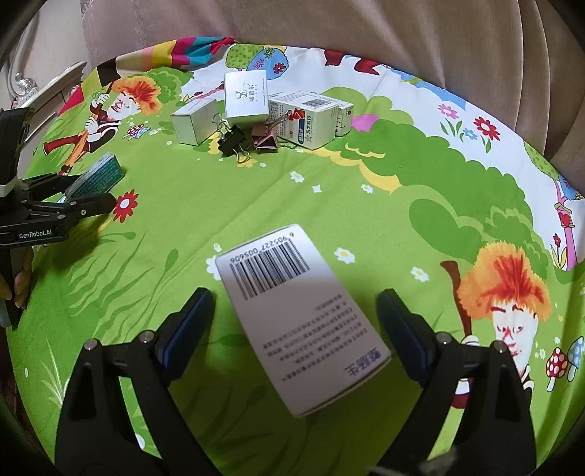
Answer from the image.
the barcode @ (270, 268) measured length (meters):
0.03
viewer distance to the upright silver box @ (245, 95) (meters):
0.15
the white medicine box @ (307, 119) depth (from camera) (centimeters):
18
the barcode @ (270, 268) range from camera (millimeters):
83
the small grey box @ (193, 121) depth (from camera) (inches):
8
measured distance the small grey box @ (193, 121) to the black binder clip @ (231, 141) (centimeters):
5
